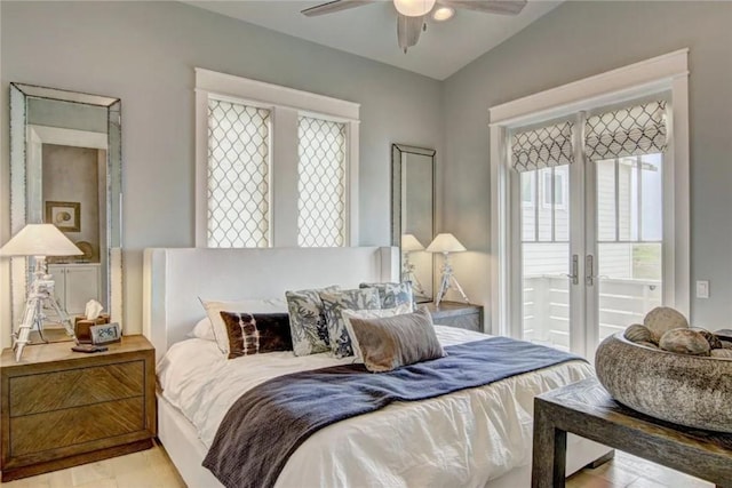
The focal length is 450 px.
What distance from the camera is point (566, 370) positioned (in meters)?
2.45

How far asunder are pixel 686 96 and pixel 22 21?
14.3 ft

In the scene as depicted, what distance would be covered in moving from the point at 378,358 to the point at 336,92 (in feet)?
8.86

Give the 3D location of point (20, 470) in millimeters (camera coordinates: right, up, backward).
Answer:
(-1872, -1226, -2457)

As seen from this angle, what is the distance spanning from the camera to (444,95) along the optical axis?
491 centimetres

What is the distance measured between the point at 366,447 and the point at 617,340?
0.99 meters

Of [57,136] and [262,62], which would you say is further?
[262,62]

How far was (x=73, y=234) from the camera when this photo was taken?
3.00 meters

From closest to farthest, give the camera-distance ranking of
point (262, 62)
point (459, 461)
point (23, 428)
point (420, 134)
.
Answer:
point (459, 461), point (23, 428), point (262, 62), point (420, 134)

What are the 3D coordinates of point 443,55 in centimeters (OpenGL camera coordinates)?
(75, 183, -441)

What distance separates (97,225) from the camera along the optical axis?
307 centimetres

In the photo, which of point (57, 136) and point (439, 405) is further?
point (57, 136)

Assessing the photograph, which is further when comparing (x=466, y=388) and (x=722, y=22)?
(x=722, y=22)

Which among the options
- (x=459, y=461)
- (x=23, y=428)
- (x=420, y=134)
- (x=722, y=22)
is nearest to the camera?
(x=459, y=461)

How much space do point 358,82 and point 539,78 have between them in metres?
1.62

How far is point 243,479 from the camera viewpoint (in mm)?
1696

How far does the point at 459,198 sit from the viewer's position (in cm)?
476

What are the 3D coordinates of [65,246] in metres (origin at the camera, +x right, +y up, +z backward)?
(-1.78, -0.01, -2.70)

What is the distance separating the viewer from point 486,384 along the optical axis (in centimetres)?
211

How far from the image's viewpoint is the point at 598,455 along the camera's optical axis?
2.61 m

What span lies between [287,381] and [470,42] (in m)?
3.55

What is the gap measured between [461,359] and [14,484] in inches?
97.6

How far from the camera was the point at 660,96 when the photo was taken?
3277 millimetres
